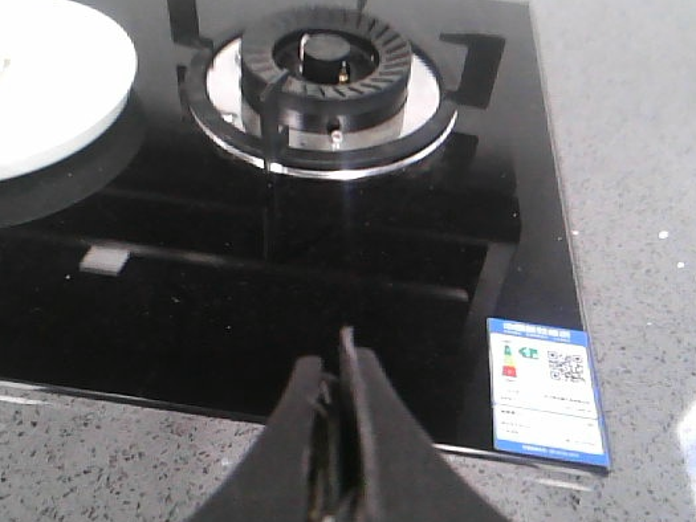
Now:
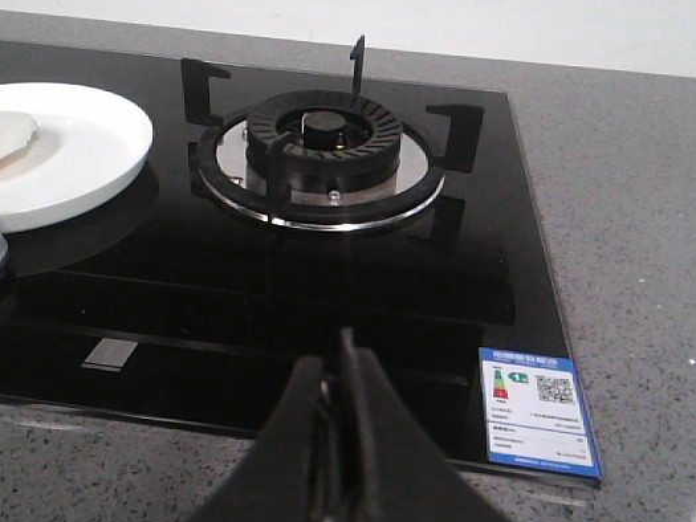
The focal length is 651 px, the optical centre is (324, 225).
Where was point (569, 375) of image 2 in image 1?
[582, 350]
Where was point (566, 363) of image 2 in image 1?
[579, 336]
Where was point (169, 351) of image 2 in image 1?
[160, 322]
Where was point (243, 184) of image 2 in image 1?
[236, 122]
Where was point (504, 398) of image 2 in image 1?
[513, 376]
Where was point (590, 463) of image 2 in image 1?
[600, 450]
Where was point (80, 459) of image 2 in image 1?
[70, 444]
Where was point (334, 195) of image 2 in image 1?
[336, 136]
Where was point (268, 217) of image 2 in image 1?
[264, 163]
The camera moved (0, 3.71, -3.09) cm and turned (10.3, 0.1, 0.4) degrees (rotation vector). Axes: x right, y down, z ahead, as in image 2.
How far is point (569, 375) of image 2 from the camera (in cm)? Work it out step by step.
Same point in image 1: (582, 350)
Lens distortion: small
With the camera's turn undone = (582, 350) rotated by (-10.3, -0.1, -0.4) degrees = (596, 475)
Disparity in y = 475 - 375 = 100 px
Pixels from centre = 475 - 225 = 250 px
Depth = (focal length * move down - pixels from centre * move ahead) / disparity = (651 * 3.71 - 250 * (-3.09)) / 100 = (2415.21 - (-772.5)) / 100 = 3187.71 / 100 = 31.9 cm
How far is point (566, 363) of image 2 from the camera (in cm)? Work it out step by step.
Same point in image 1: (579, 336)
Lens distortion: small
With the camera's turn undone = (579, 336) rotated by (-10.3, -0.1, -0.4) degrees = (591, 460)
Disparity in y = 460 - 363 = 97 px
Pixels from centre = 460 - 225 = 235 px
Depth = (focal length * move down - pixels from centre * move ahead) / disparity = (651 * 3.71 - 235 * (-3.09)) / 97 = (2415.21 - (-726.15)) / 97 = 3141.36 / 97 = 32.4 cm
